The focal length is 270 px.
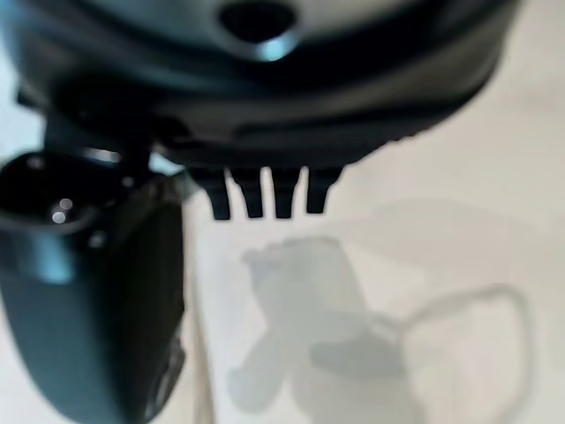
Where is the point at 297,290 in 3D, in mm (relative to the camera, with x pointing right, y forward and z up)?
(13, 226, -58)

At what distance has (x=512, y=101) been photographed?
0.228m

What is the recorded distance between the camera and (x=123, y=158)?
0.213 ft

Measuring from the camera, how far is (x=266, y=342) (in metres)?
0.216

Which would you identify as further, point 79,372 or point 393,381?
point 393,381

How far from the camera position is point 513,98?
0.752ft

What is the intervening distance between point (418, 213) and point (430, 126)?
0.173 metres

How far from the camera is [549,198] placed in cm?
19.1

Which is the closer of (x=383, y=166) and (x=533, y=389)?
(x=533, y=389)

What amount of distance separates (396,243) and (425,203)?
41 millimetres

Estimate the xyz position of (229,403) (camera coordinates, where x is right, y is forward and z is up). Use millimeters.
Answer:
(-40, 208, -142)

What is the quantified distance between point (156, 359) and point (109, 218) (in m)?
0.057

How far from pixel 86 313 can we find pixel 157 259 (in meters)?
0.021

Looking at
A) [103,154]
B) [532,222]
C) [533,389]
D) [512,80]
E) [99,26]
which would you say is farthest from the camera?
[512,80]

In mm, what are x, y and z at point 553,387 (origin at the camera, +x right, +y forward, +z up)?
(163, 155, -100)

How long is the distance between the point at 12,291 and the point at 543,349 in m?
0.257

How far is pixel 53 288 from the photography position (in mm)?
62

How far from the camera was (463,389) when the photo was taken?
16.8 centimetres

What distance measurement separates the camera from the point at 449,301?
187 mm

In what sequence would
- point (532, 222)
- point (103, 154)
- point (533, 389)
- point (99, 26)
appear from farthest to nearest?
point (532, 222) → point (533, 389) → point (103, 154) → point (99, 26)

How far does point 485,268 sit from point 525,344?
51 millimetres

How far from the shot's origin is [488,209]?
0.662ft
